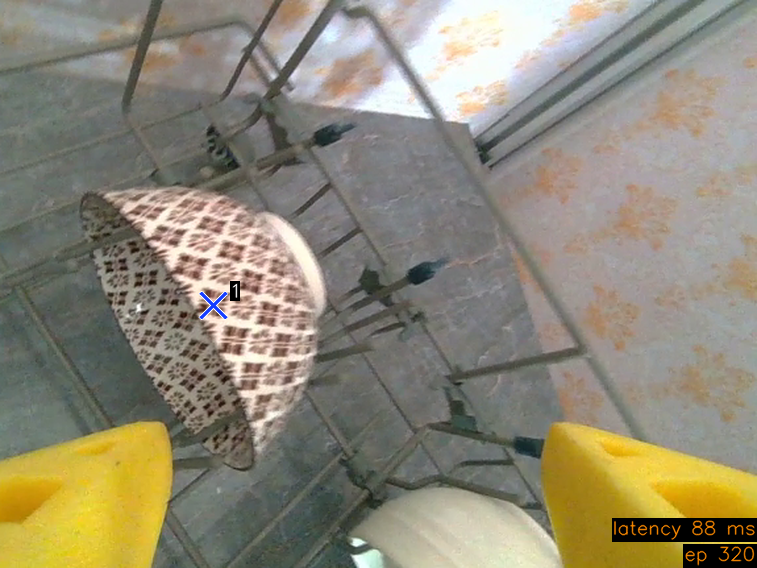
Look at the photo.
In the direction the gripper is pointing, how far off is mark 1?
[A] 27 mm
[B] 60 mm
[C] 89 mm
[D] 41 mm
[B]
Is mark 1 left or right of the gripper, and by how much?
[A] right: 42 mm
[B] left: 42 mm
[B]
